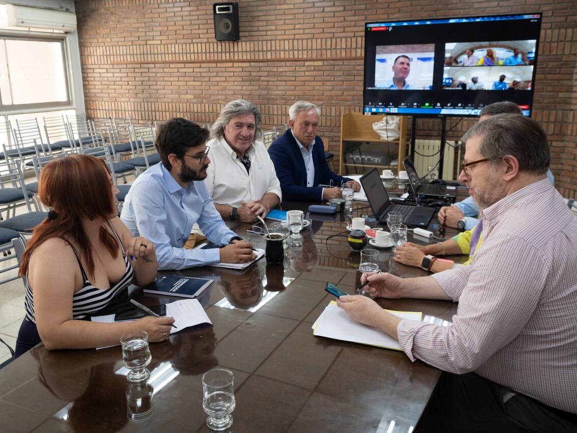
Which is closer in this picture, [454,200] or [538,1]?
[454,200]

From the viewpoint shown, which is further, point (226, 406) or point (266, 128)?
point (266, 128)

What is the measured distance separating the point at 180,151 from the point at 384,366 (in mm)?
1500

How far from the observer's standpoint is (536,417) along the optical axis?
1.38 m

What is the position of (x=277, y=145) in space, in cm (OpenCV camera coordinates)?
(-8, -55, 370)

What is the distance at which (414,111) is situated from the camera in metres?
5.28

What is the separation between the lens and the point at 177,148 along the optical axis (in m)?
2.36

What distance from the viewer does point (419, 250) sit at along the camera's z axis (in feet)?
6.89

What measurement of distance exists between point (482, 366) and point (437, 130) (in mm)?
5880

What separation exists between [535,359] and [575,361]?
0.11m

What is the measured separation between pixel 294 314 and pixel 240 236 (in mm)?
982

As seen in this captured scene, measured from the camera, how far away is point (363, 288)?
5.95 feet

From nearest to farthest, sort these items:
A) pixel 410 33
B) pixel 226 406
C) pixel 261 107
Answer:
pixel 226 406 → pixel 410 33 → pixel 261 107

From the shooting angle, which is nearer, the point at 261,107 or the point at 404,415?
the point at 404,415

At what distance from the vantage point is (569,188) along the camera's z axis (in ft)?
20.4

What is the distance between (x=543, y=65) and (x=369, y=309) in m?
6.02

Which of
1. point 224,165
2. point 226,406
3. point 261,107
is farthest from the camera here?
point 261,107

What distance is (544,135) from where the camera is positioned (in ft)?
4.56

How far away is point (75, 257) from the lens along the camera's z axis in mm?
1603

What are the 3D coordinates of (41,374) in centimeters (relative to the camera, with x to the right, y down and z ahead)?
(-69, 44, 135)

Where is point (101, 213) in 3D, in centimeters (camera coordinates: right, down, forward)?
(-66, -1, 171)

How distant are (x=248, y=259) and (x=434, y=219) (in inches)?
51.0

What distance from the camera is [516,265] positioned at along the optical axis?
1241 mm
